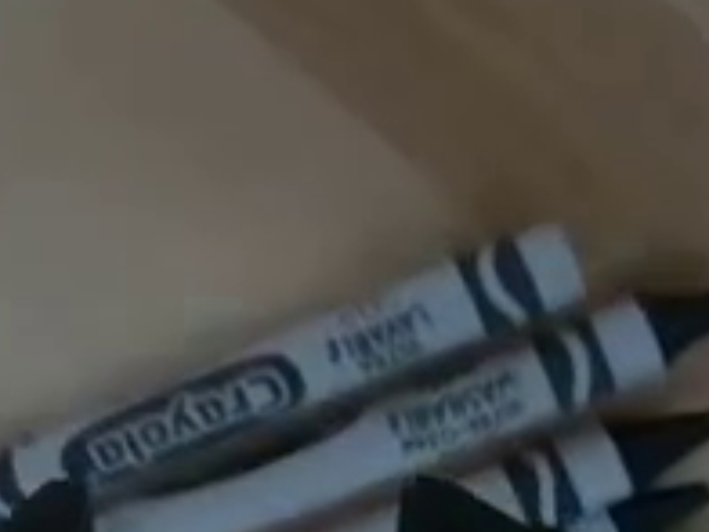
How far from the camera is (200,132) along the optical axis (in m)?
0.124

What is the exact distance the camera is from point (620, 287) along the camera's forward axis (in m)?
0.133

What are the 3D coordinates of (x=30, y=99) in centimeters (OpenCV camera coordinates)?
(-3.5, -1.8, 12.2)

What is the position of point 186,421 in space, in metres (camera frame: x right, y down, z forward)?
(-0.020, 0.018, 0.134)

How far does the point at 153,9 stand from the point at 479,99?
0.035 m

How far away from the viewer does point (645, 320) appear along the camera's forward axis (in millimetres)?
131

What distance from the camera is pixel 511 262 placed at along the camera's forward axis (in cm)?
13.0

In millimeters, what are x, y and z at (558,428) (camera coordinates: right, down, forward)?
(22, 18, 136)

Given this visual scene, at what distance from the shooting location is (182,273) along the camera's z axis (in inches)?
5.13

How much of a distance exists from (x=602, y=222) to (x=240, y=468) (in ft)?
0.159

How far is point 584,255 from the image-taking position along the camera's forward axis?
0.132 meters

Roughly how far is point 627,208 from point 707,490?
0.036 metres

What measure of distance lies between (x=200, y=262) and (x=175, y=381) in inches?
0.59

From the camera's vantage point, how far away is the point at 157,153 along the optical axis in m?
0.125

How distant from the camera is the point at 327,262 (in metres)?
0.131

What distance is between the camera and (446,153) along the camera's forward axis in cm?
12.7
